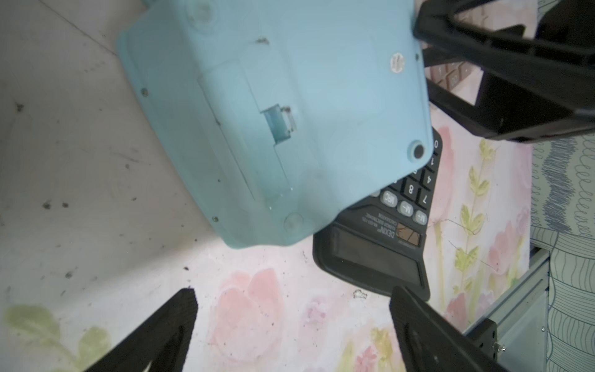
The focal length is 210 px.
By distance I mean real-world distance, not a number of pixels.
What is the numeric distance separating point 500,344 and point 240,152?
469 mm

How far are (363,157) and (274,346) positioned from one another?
150mm

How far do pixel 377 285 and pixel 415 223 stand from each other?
7.4cm

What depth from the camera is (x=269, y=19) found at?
81 mm

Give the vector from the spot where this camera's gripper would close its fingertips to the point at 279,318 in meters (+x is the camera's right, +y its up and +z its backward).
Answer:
(-0.011, -0.048, -0.065)

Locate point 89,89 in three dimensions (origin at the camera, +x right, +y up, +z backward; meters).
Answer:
(-0.101, 0.042, -0.103)

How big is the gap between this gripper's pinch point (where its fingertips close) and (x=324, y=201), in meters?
0.045

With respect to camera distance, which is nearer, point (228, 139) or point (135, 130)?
point (228, 139)

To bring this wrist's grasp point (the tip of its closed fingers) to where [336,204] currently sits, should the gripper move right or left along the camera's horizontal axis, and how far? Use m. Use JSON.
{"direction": "right", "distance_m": 0.022}

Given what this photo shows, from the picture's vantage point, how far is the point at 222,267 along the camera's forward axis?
13.8 cm

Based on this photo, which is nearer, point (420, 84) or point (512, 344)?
point (420, 84)

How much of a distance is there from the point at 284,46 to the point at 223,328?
0.534ft

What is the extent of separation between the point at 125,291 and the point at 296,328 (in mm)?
122

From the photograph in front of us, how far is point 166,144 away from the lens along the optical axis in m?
0.114

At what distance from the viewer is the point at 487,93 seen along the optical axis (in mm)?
141

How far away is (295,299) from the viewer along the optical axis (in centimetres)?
16.5

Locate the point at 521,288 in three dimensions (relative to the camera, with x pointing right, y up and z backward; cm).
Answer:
(37.8, -16.7, -34.6)

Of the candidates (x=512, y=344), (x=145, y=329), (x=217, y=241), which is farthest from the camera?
(x=512, y=344)

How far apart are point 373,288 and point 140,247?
14.3 centimetres

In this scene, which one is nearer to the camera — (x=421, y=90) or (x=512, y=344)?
(x=421, y=90)

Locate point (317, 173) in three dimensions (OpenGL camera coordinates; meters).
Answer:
(0.011, 0.003, -0.100)

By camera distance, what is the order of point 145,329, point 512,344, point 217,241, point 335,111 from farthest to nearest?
1. point 512,344
2. point 217,241
3. point 335,111
4. point 145,329

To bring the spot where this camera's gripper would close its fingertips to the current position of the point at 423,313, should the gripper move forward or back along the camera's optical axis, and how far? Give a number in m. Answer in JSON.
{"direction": "back", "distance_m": 0.019}

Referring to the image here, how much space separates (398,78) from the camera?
0.106 metres

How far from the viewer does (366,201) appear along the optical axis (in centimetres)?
15.3

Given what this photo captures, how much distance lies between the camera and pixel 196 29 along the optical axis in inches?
2.97

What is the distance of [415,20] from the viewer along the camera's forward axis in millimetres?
106
